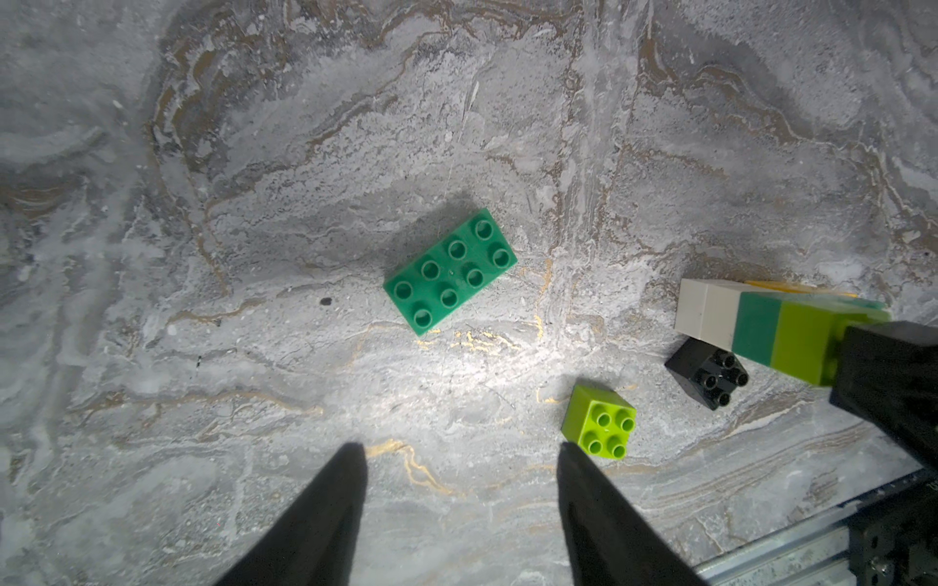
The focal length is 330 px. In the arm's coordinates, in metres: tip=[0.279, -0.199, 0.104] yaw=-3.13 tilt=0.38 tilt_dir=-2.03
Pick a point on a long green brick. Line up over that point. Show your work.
Long green brick: pixel (474, 255)
Where the gripper would land: (433, 350)
Offset right in the picture ≈ 0.020 m
Offset up in the picture ≈ 0.052 m
Picture right, in the arm's axes = (cos(yaw), sin(yaw)) = (cos(-3.13), sin(-3.13)) = (-1.000, -0.012)
Picture up, in the arm's axes = (-sin(yaw), cos(yaw)) = (0.012, -1.000)
Move = offset right * picture right + offset up * picture up = 0.020 * (-1.000, -0.012) + 0.052 * (0.012, -1.000) = (-0.019, -0.052) m
New position = tip + move = (0.279, -0.199) + (-0.019, -0.052) = (0.260, -0.251) m
Distance to move = sqrt((-0.019)^2 + (-0.052)^2) = 0.055 m
Lined up before the move (within 0.02 m)? 0.055 >= 0.02, so no
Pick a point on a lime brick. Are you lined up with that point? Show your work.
Lime brick: pixel (601, 413)
Where the gripper would land: (433, 350)
Offset right in the picture ≈ 0.093 m
Offset up in the picture ≈ -0.033 m
Picture right, in the arm's axes = (cos(yaw), sin(yaw)) = (cos(-3.13), sin(-3.13)) = (-1.000, -0.012)
Picture up, in the arm's axes = (-sin(yaw), cos(yaw)) = (0.012, -1.000)
Move = offset right * picture right + offset up * picture up = 0.093 * (-1.000, -0.012) + (-0.033) * (0.012, -1.000) = (-0.093, 0.032) m
New position = tip + move = (0.279, -0.199) + (-0.093, 0.032) = (0.186, -0.167) m
Distance to move = sqrt((-0.093)^2 + 0.032^2) = 0.098 m
Lined up (within 0.02 m)? 0.098 >= 0.02, so no
